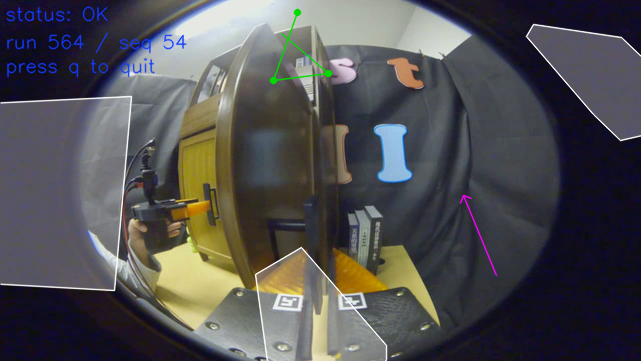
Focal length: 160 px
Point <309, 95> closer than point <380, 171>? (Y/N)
Y
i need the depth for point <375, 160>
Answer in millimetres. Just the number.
664
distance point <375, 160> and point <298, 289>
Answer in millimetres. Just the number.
669
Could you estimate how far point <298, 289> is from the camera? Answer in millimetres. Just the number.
73
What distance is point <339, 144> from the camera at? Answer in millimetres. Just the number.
681
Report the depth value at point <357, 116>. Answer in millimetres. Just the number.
665
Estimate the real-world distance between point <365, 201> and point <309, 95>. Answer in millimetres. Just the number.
533
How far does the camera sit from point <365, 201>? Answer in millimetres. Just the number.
684
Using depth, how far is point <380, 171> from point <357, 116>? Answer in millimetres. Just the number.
305
